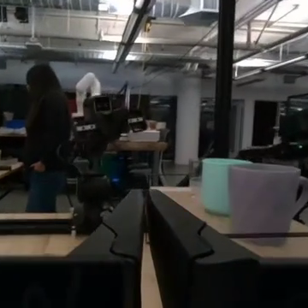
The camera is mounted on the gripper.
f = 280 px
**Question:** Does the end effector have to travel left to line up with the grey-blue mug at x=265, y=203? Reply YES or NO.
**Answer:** NO.

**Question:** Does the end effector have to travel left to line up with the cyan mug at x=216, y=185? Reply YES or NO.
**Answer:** NO.

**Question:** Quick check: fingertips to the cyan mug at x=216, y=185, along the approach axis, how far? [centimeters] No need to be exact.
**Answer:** Still 34 centimeters.

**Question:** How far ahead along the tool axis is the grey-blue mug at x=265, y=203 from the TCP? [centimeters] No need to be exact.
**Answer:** 21 centimeters forward.

